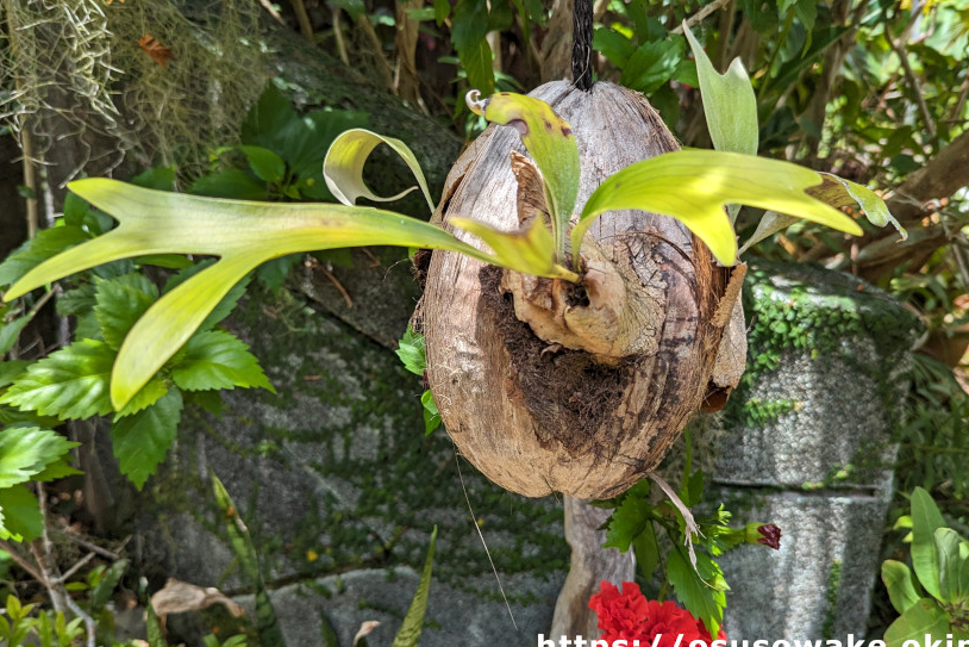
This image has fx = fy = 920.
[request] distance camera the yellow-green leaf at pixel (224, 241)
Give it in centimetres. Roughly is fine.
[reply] 46 centimetres.
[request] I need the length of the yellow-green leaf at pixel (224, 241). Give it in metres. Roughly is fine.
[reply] 0.27 metres.
